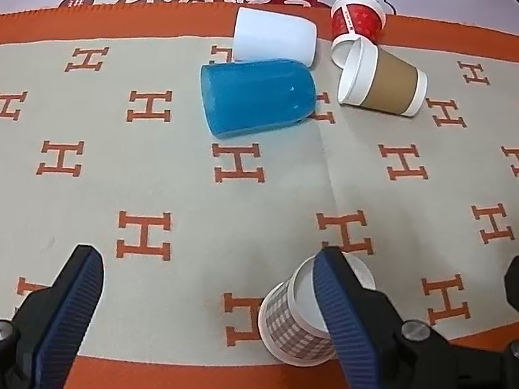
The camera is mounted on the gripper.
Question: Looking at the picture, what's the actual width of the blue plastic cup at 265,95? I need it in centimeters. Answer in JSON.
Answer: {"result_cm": 6.9}

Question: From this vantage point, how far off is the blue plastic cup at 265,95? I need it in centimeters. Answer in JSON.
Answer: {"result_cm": 37.5}

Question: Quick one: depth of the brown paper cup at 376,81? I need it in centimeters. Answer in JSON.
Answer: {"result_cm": 38.7}

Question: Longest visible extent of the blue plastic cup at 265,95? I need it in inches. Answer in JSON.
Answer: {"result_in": 4.4}

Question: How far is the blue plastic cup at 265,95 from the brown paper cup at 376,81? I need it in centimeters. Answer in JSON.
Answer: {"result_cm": 12.3}

